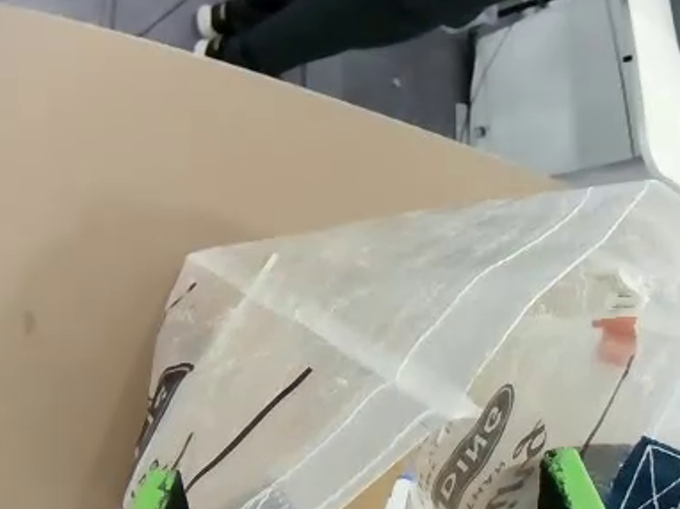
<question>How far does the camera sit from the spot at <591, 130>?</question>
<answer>About 64.3 in.</answer>
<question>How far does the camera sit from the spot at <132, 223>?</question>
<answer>About 15.3 in.</answer>
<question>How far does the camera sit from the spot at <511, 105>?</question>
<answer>About 74.0 in.</answer>
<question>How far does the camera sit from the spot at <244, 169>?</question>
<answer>About 17.5 in.</answer>
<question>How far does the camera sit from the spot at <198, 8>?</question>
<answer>About 56.3 in.</answer>
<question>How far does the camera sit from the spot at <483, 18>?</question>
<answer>About 78.4 in.</answer>
